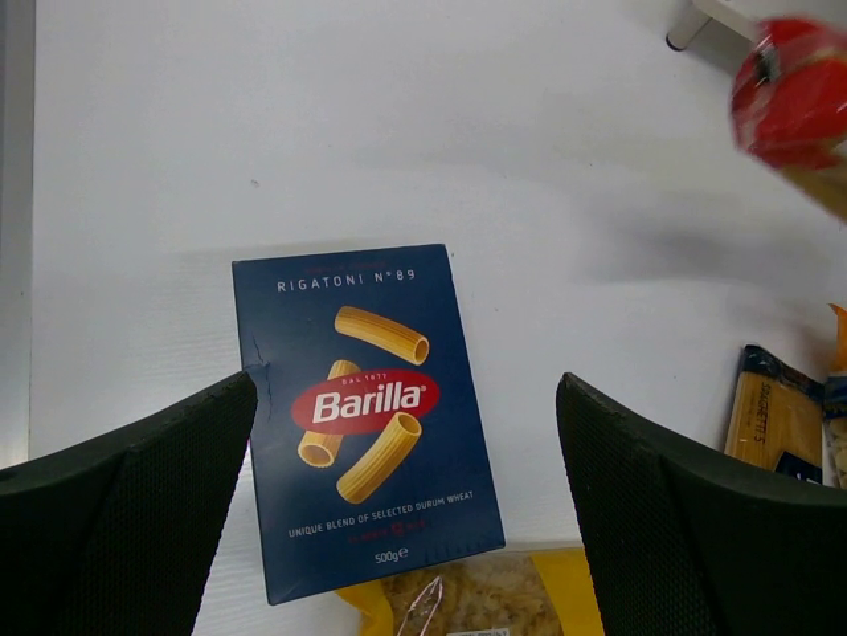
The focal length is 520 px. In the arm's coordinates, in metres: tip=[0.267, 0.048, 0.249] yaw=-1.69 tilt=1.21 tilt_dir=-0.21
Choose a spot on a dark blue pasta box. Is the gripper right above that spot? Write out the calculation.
Dark blue pasta box: pixel (364, 411)
Where the gripper would land: (354, 435)
Gap right in the image ≈ 0.005 m
Gap up in the image ≈ 0.015 m
Image right, in the arm's axes = (cos(yaw), sin(yaw)) = (cos(-1.69), sin(-1.69)) = (-0.119, -0.993)
Image up, in the arm's axes = (-sin(yaw), cos(yaw)) = (0.993, -0.119)
Move = gap right * image right + gap up * image up = 0.005 * (-0.119, -0.993) + 0.015 * (0.993, -0.119) = (0.014, -0.007) m
Goal = tip + move = (0.267, 0.048) + (0.014, -0.007) = (0.281, 0.041) m
Length of the move = sqrt(0.014^2 + (-0.007)^2) = 0.016 m
Lined up (within 0.02 m)? 0.016 < 0.02, so yes
